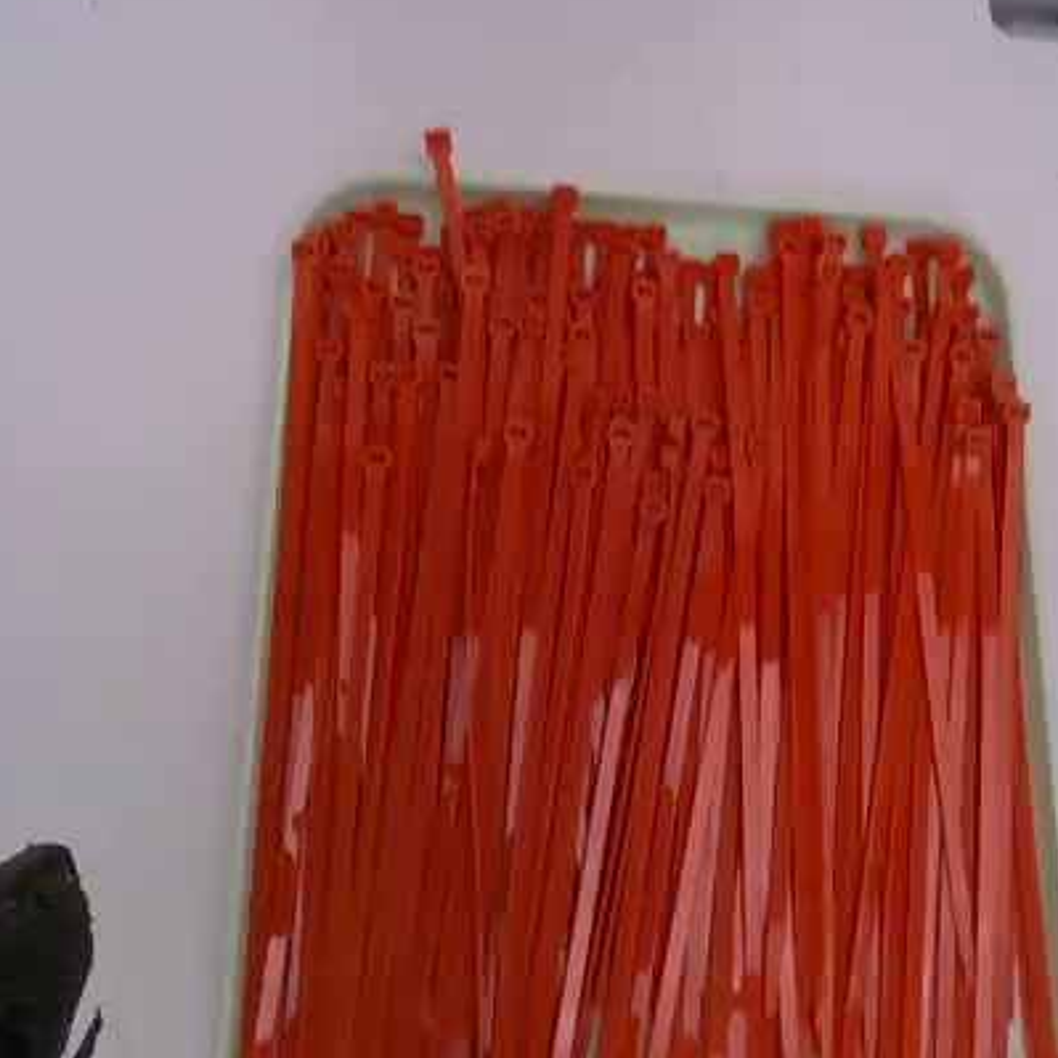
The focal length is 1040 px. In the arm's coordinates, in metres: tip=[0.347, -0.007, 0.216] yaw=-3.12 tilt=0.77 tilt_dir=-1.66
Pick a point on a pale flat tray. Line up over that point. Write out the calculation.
Pale flat tray: pixel (1016, 311)
Spot straight below the gripper: (514, 860)
Offset right in the image: about 0.191 m
Offset up in the image: about 0.203 m
Image right, in the arm's axes = (cos(yaw), sin(yaw)) = (cos(-3.12), sin(-3.12)) = (-1.000, -0.022)
Image up, in the arm's axes = (-sin(yaw), cos(yaw)) = (0.022, -1.000)
Move = offset right * image right + offset up * image up = 0.191 * (-1.000, -0.022) + 0.203 * (0.022, -1.000) = (-0.187, -0.207) m
New position = tip + move = (0.347, -0.007) + (-0.187, -0.207) = (0.160, -0.214) m
Length of the move = sqrt((-0.187)^2 + (-0.207)^2) = 0.279 m
Lined up before the move (within 0.02 m)? 0.279 >= 0.02, so no
